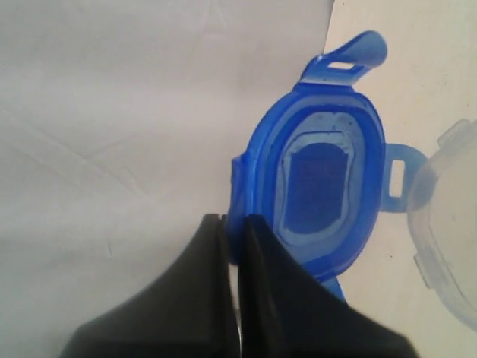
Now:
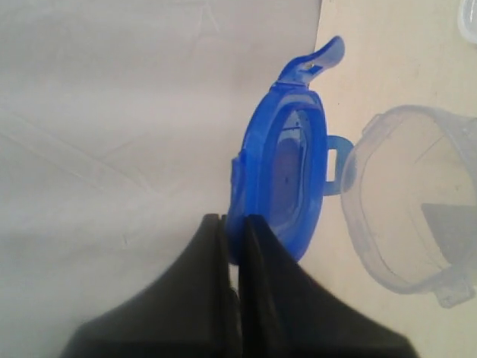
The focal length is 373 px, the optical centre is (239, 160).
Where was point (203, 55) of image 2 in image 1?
[208, 51]
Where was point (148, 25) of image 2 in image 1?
[150, 15]
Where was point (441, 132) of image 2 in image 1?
[474, 147]
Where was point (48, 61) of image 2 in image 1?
[37, 47]
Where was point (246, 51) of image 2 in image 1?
[253, 50]
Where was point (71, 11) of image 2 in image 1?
out of view
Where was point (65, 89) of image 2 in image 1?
[54, 78]
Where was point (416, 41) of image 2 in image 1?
[446, 48]
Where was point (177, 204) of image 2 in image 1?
[170, 210]
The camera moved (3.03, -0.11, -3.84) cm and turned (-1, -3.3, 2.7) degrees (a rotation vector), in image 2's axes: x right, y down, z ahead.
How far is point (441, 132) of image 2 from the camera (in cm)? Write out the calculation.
Match in image 1: (474, 147)
Lens distortion: small
Without the rotation = (474, 147) rotated by (1, 3.3, -2.7) degrees = (504, 128)
Parallax in x = 504 - 441 = 63 px
Pixels from centre = 504 - 239 = 265 px
Depth = (focal length * move right - pixels from centre * move ahead) / parallax = (373 * 3.03 - 265 * (-3.84)) / 63 = (1130.19 - (-1017.6)) / 63 = 2147.79 / 63 = 34.1 cm
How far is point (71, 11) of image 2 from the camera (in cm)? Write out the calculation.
Match in image 1: out of view, so can't triangulate
Depth by eye: about 48.3 cm
